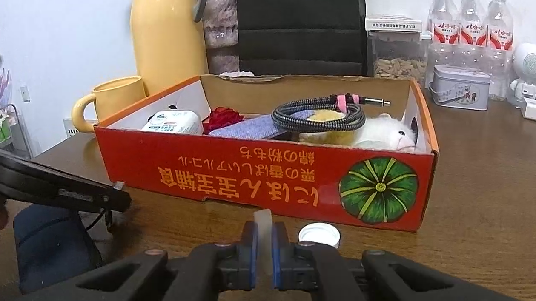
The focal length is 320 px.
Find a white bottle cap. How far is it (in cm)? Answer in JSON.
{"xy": [322, 233], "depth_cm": 22.7}
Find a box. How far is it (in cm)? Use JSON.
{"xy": [308, 181], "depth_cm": 23.9}
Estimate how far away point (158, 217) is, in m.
0.276
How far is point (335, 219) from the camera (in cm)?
24.6
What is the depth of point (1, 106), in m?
1.406
